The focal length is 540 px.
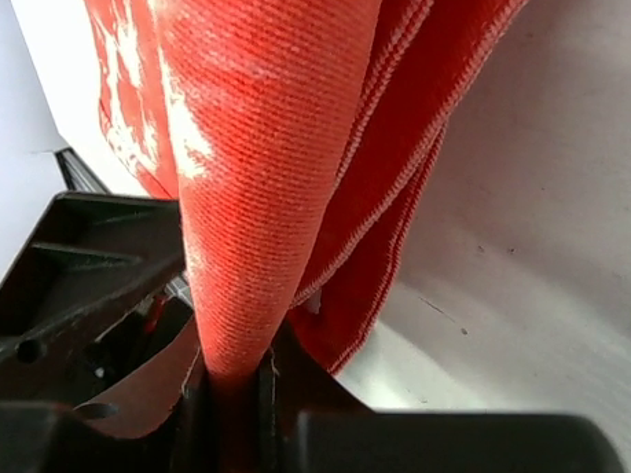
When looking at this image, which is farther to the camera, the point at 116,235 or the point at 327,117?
the point at 116,235

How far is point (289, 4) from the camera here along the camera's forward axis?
61mm

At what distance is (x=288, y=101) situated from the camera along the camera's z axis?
0.222ft

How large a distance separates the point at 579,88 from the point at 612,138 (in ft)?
0.04

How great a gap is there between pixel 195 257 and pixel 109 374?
0.528 feet

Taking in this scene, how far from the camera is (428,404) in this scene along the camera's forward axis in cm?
21.8

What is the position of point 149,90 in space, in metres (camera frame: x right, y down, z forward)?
(-0.069, -0.061, 0.219)

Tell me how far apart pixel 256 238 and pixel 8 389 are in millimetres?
133

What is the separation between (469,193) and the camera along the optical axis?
0.512 feet

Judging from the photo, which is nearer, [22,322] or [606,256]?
[606,256]

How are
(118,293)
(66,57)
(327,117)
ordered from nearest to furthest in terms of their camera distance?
(327,117) < (118,293) < (66,57)

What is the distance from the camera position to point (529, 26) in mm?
122

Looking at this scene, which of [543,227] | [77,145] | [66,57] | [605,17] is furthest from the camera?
[77,145]

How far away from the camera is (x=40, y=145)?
0.85 meters

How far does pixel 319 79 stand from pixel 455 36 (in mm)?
37

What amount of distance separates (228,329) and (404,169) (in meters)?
0.04

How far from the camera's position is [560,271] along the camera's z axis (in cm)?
14.1

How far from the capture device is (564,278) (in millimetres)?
141

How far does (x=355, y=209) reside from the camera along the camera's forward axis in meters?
0.11

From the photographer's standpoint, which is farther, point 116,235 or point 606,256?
point 116,235

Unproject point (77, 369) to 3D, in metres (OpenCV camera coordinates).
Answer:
(-0.093, 0.052, 0.202)

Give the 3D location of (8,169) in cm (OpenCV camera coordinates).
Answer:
(-49.8, -10.9, 83.3)

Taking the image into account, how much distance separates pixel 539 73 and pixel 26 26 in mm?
736
